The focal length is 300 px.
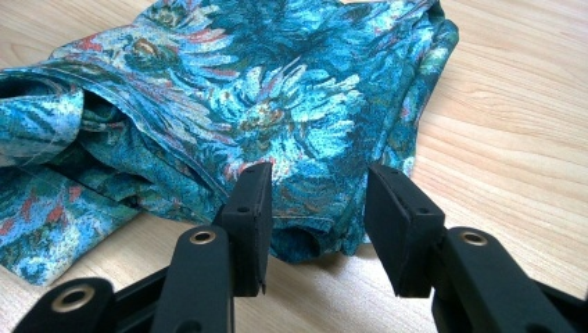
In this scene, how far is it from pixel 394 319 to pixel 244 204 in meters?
0.097

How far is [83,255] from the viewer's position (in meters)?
0.135

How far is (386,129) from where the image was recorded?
0.495 ft

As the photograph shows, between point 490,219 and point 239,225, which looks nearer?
point 239,225

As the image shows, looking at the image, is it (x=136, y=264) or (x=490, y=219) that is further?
(x=490, y=219)

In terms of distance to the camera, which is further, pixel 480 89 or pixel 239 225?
pixel 480 89

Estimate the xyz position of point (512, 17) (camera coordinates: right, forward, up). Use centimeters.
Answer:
(21.0, 28.7, 14.3)

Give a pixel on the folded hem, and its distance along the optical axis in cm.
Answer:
(305, 240), 11.3 cm

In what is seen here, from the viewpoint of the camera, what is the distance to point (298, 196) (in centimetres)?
12.0

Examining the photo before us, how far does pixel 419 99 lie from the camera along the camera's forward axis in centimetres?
17.6

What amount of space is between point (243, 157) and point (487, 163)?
14.7 centimetres

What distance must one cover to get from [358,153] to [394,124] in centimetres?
3.6

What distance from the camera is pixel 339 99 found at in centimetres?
16.0

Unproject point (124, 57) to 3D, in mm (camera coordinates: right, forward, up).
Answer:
(-99, 174, 63)

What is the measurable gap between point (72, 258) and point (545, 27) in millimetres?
401

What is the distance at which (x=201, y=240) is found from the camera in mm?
68

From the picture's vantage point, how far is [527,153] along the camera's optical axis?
0.190 metres

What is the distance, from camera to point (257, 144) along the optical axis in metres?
0.154
